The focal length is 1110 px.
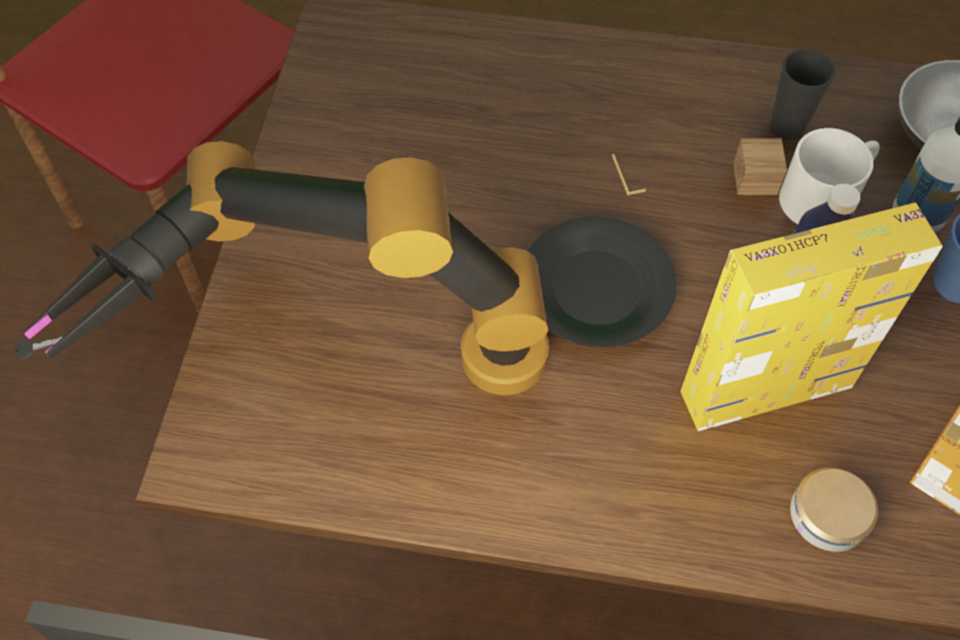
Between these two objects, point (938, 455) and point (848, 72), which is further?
point (848, 72)

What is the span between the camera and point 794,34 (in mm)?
2712

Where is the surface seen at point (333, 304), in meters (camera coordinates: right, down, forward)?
(-0.176, -0.019, 1.330)

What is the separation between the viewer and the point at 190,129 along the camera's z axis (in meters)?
1.961

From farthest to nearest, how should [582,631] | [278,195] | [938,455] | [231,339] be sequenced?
[582,631]
[231,339]
[938,455]
[278,195]

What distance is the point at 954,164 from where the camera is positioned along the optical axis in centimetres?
127.8

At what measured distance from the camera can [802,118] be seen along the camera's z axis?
141.6 cm

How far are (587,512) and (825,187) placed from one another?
0.484 meters

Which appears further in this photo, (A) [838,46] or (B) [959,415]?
(A) [838,46]

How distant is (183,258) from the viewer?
83.27 inches

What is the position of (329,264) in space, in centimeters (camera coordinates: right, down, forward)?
(-18.5, -6.8, 135.9)

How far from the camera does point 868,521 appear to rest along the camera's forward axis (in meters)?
1.156

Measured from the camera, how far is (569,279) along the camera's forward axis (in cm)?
134.4

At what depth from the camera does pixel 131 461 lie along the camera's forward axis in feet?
7.006

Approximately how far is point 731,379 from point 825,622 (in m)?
1.026

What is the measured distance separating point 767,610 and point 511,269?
3.719ft

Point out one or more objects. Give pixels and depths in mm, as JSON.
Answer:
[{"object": "plate", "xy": [603, 281], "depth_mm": 1342}, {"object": "mug", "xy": [827, 166], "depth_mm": 1413}]

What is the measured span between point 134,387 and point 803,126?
55.56 inches
